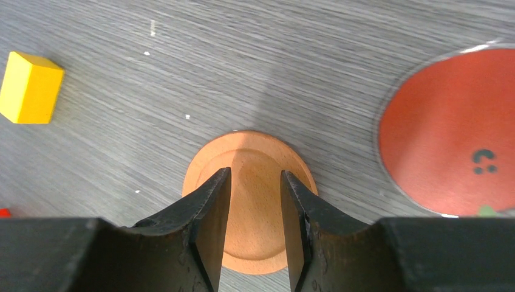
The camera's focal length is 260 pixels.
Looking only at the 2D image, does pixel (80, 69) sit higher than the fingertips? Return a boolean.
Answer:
True
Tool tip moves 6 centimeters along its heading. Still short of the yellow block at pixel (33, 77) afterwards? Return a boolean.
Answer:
True
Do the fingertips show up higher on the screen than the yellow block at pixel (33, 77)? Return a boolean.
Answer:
False
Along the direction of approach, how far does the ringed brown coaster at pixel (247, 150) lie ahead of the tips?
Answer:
1.9 centimeters
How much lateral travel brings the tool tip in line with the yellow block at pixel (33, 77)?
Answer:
16.7 centimeters to the left
